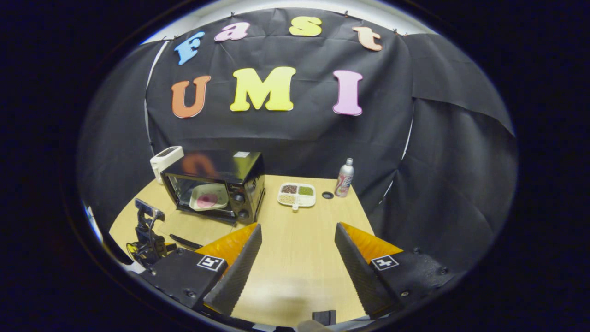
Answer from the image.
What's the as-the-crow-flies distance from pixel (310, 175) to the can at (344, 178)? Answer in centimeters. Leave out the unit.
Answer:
30.5
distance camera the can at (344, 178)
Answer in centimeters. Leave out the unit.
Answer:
61.4
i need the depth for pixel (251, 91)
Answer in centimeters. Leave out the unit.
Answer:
67.0
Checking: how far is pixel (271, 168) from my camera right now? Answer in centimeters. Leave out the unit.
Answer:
87.1
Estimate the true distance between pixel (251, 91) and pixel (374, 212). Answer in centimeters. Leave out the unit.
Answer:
128.5
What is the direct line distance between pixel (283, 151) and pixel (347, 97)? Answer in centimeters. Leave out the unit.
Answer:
50.2
